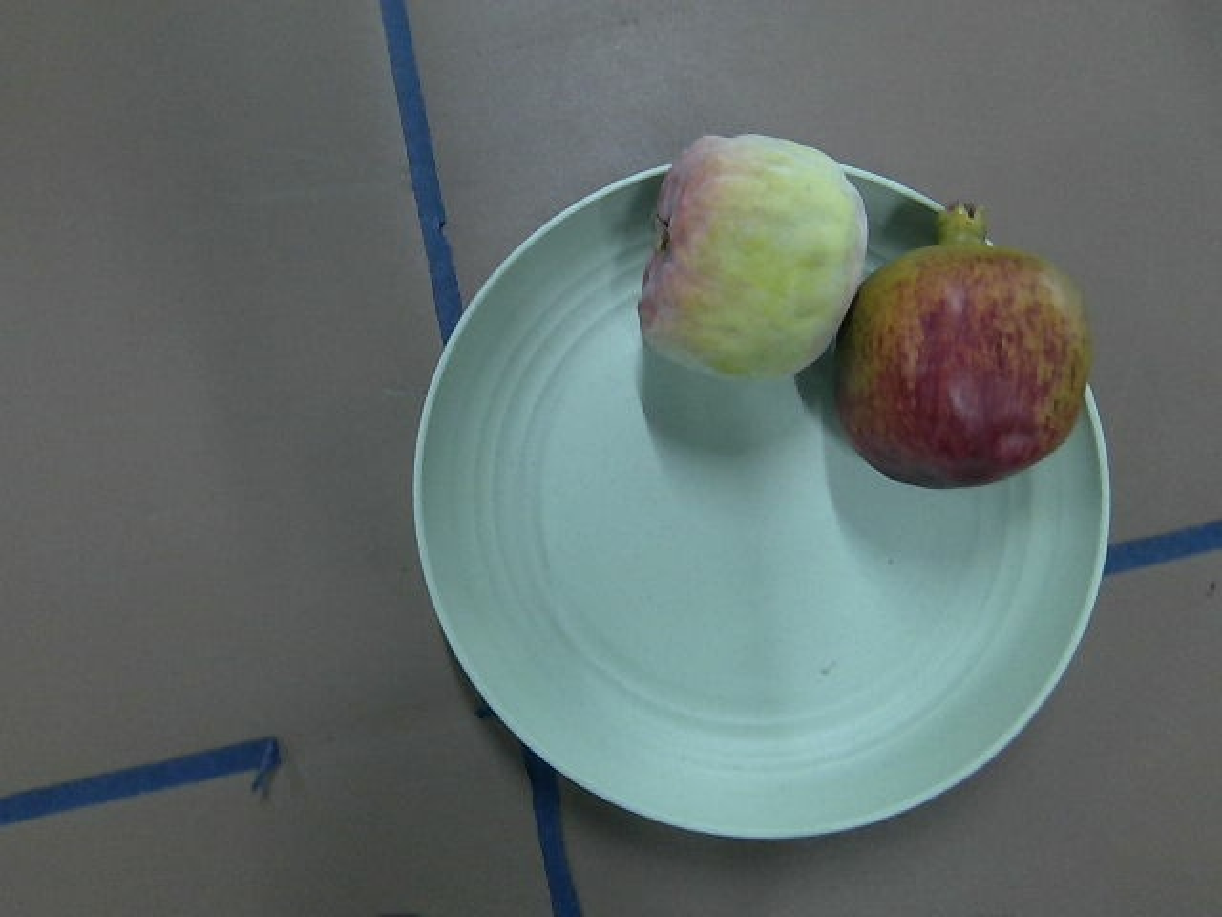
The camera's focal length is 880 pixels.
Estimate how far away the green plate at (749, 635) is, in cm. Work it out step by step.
Physical size ~ 22.2 cm
Edge pixels: (434, 377), (1043, 700)
Size in the image = sqrt((1043 - 434)**2 + (700 - 377)**2) = 689 px
Depth = focal length * physical size / size in the image = 880 * 22.2 / 689 = 28.4 cm
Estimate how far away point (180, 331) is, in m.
0.334
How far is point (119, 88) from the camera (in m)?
0.349
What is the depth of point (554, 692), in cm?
29.5
